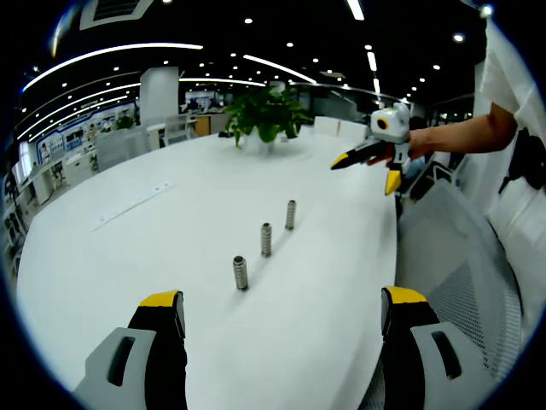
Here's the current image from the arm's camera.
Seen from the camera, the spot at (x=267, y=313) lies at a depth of 20 centimeters.
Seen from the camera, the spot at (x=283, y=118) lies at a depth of 67 centimeters.
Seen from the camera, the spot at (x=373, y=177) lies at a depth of 64 centimeters.
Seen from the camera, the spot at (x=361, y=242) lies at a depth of 32 centimeters.
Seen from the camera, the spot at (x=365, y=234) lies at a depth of 34 centimeters.
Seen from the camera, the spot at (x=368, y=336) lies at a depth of 16 centimeters.
